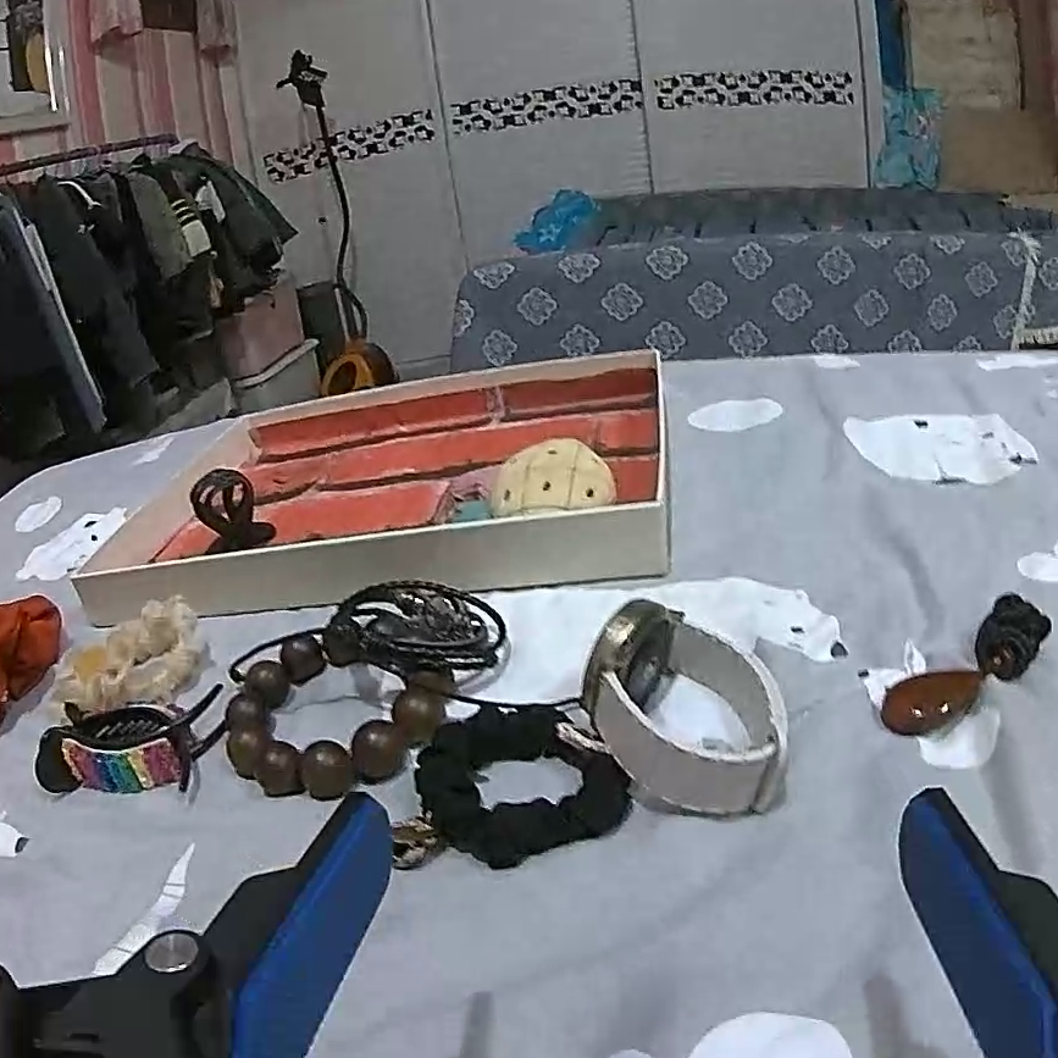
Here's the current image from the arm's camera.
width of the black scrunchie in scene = 5.5 cm.
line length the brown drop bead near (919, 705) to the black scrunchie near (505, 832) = 13.5 cm.
